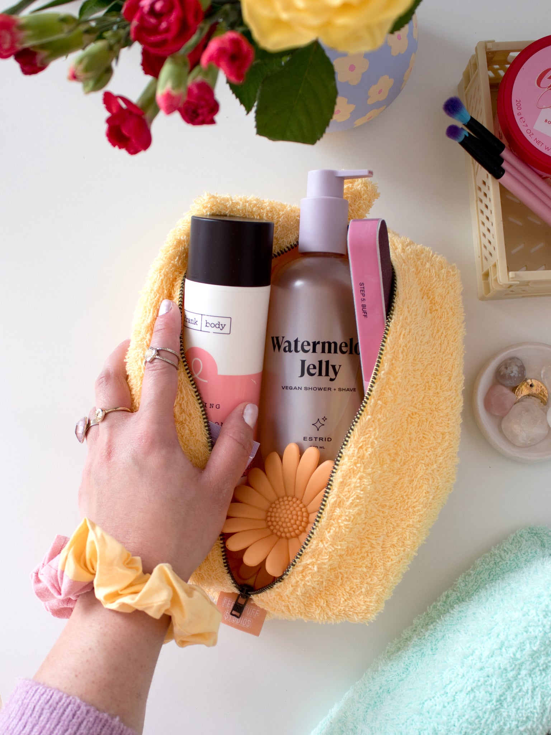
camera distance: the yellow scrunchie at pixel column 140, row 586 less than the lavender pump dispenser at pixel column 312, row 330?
Yes.
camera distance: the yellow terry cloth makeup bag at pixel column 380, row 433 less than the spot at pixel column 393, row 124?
Yes.
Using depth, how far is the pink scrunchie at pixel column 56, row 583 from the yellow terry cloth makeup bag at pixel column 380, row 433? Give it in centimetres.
Approx. 21.6 cm.
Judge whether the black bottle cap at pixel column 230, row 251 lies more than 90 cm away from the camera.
No.
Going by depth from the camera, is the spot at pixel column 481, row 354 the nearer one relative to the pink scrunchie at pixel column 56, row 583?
No.
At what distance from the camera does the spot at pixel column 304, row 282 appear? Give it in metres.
Approx. 0.444 m.
